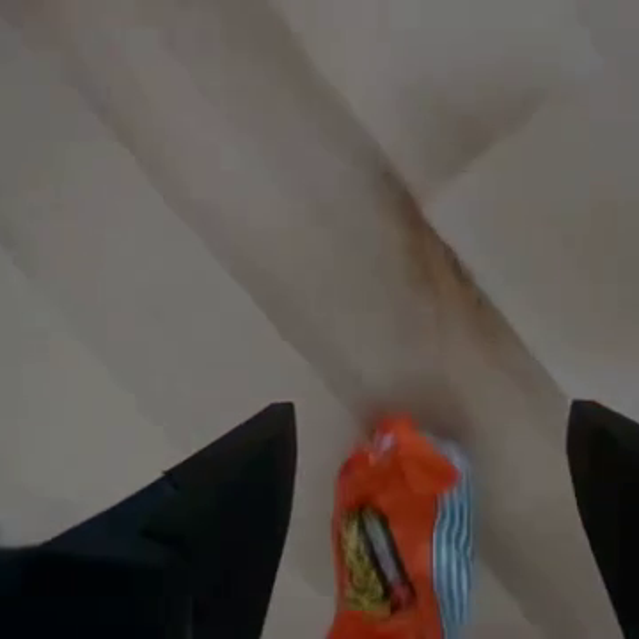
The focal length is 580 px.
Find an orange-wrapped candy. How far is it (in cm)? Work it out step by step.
Position in the image: (398, 524)
Opposite edges: (332, 525), (474, 532)
Size in pixels = √((474 − 332)² + (532 − 525)²) = 142 px
Actual size ≈ 3.2 cm
Distance from the camera = focal length × actual size ÷ size in pixels = 580 × 3.2 ÷ 142 = 13.1 cm
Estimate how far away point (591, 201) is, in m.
0.116
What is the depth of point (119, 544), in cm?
5.7
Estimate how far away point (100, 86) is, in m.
0.130
